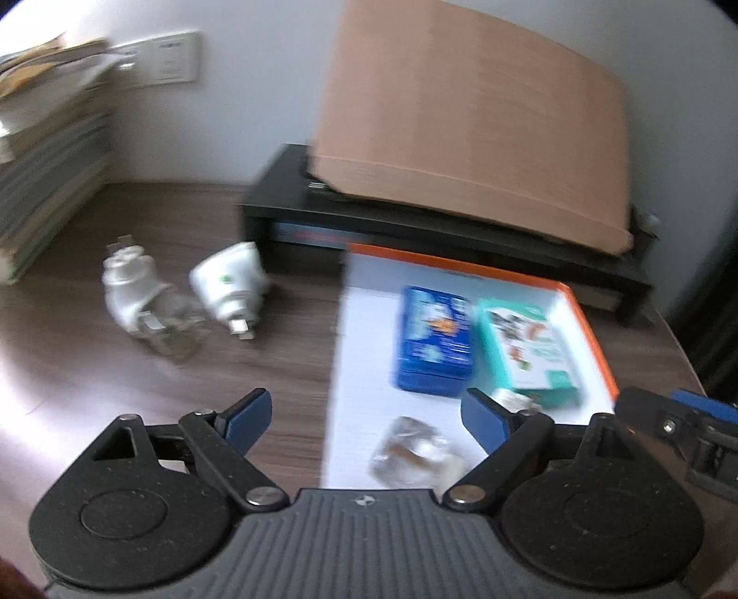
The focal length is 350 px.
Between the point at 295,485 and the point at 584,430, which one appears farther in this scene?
the point at 295,485

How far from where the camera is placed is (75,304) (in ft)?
0.851

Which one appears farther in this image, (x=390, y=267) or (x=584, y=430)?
(x=390, y=267)

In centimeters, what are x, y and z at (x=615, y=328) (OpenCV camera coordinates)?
(32.6, 1.8, 36.9)

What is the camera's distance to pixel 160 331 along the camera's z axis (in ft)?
0.763

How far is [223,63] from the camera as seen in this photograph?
1.157 ft

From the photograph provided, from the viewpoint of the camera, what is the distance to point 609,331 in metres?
0.362

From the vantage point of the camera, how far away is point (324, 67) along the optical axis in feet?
1.200

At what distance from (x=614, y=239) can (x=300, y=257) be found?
14.41 inches

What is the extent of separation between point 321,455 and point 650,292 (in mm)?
425

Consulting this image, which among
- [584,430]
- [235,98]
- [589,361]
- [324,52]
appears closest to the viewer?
[584,430]

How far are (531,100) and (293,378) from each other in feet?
1.250

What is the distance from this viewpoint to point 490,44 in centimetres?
28.6

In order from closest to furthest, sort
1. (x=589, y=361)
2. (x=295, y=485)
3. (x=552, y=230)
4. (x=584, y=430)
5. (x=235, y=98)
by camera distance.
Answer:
(x=584, y=430) → (x=295, y=485) → (x=589, y=361) → (x=552, y=230) → (x=235, y=98)

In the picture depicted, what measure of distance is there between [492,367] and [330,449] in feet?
0.476

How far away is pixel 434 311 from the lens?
281 millimetres

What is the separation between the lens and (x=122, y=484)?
5.3 cm

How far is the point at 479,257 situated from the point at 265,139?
1.120 feet

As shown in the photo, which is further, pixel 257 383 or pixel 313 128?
pixel 313 128

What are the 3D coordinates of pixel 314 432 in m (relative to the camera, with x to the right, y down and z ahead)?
(-0.037, 0.082, 0.227)

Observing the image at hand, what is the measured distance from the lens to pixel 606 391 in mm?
235

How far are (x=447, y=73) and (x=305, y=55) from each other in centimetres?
19.7

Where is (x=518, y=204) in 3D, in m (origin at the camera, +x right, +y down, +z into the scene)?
(0.150, -0.111, 0.311)
